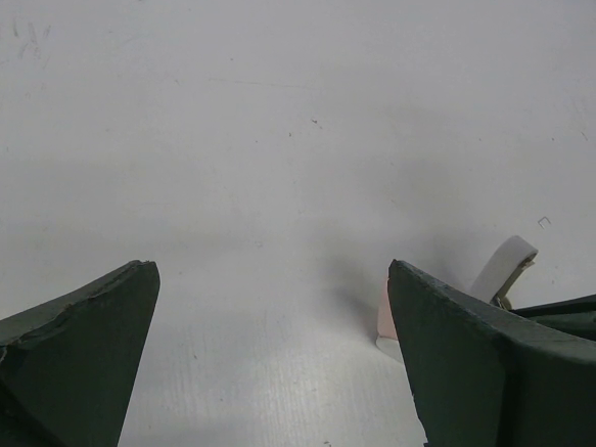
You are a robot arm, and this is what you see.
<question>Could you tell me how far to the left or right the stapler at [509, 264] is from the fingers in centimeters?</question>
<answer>Right by 14.7 cm</answer>
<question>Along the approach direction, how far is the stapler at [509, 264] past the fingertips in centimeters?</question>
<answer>Approx. 5.7 cm</answer>
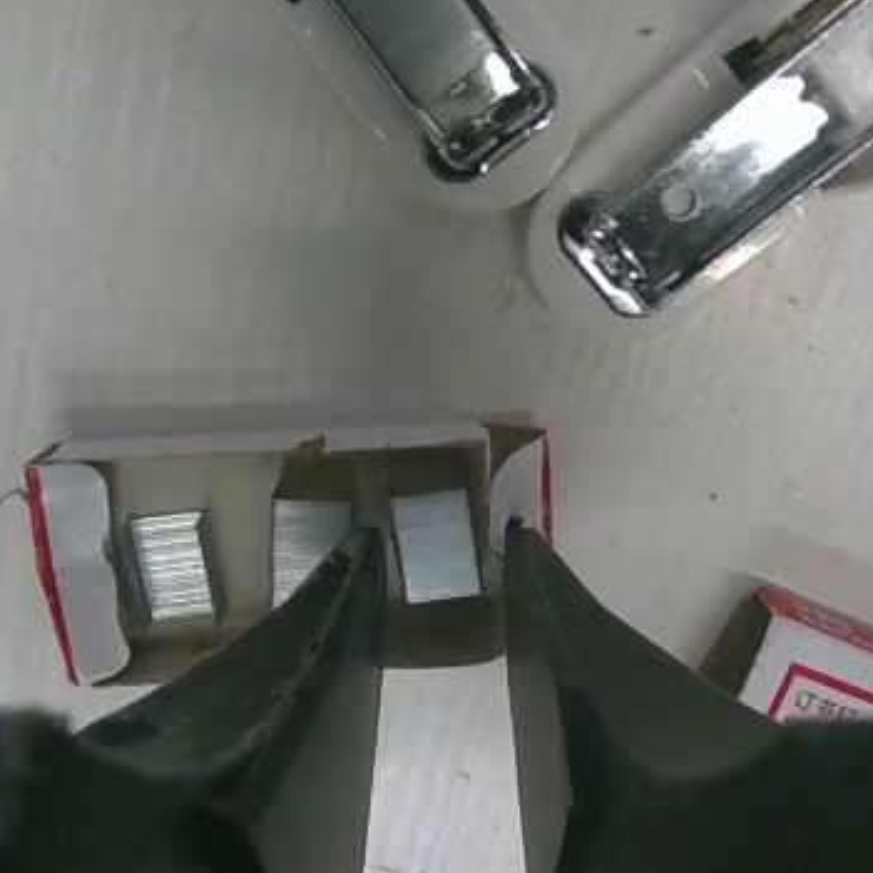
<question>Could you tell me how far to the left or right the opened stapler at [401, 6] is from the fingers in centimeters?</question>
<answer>Left by 0.5 cm</answer>
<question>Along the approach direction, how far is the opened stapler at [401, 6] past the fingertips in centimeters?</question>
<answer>Approx. 3.1 cm</answer>
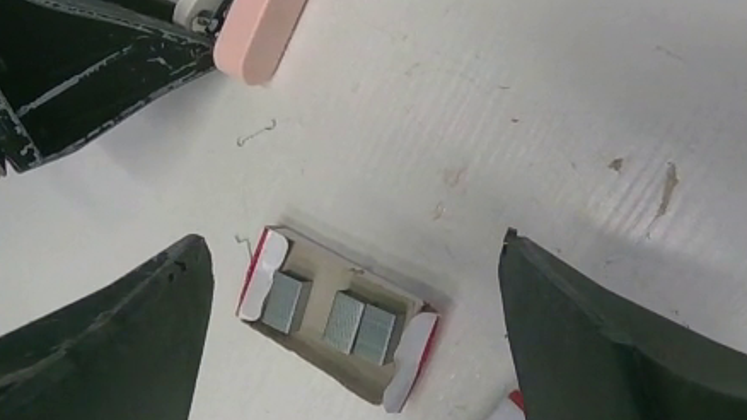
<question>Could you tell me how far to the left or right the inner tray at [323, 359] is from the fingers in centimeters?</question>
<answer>Left by 1.3 cm</answer>
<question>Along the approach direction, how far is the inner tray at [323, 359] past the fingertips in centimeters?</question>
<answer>Approx. 2.1 cm</answer>
